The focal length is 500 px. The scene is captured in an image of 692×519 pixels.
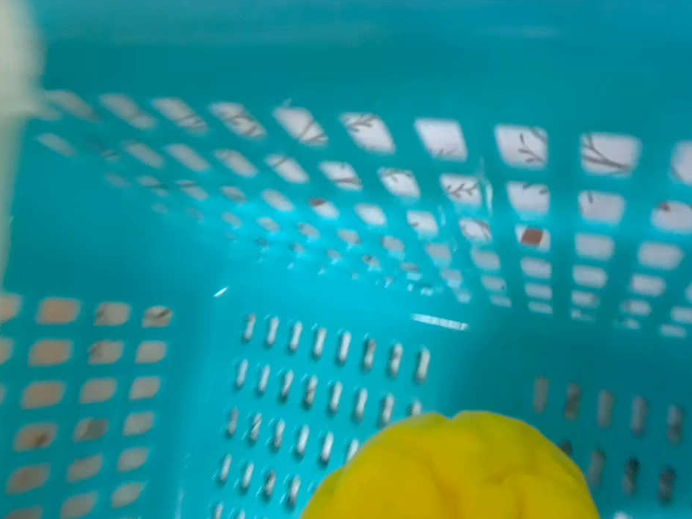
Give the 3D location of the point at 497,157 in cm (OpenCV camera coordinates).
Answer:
(2.1, -1.3, 6.8)

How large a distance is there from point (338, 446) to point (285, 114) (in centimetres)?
10.9

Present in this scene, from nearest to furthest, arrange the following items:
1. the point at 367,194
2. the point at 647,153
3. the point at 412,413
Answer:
1. the point at 647,153
2. the point at 367,194
3. the point at 412,413

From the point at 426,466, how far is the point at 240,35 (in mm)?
64

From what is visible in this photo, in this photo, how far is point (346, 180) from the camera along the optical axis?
3.62 inches

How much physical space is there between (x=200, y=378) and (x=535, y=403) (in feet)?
0.373

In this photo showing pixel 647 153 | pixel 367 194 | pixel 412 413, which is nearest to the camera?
pixel 647 153

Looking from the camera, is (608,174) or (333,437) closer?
(608,174)

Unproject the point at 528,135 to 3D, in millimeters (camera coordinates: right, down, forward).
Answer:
(23, -15, 61)

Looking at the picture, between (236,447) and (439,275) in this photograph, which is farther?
(236,447)

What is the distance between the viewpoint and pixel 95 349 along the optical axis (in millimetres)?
157

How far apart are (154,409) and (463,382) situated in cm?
10.1

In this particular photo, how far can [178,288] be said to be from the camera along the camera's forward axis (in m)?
0.172

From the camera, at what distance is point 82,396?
0.511 ft

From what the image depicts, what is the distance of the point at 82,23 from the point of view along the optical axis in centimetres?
7.5

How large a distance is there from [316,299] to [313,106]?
9.8 centimetres

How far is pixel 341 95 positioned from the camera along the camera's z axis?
0.224 feet

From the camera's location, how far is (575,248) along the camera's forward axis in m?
0.083

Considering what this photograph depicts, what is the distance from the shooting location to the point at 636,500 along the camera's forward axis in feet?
0.383

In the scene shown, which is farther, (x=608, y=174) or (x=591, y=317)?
(x=591, y=317)

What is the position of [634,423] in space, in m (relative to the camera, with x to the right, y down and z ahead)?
(0.078, 0.041, 0.119)

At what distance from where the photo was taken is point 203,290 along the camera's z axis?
176 mm

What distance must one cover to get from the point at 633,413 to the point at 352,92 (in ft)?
0.360
